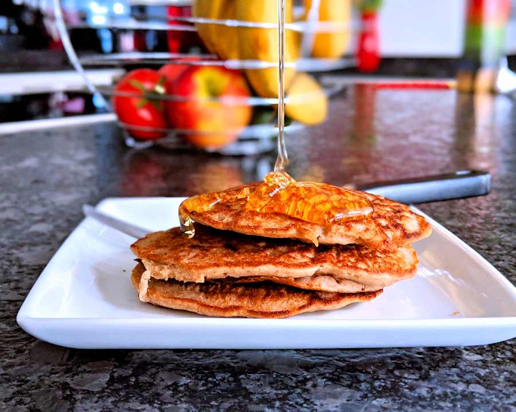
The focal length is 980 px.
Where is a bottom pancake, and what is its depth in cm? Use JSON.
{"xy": [241, 298], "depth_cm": 39.8}
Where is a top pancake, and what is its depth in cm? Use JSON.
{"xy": [279, 225], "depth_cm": 40.5}
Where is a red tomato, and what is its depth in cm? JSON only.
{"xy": [142, 103], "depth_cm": 74.2}
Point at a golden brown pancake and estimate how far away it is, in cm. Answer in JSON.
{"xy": [270, 261], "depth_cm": 39.6}
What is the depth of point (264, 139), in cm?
75.2
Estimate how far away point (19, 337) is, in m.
0.41
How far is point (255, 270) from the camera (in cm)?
39.5
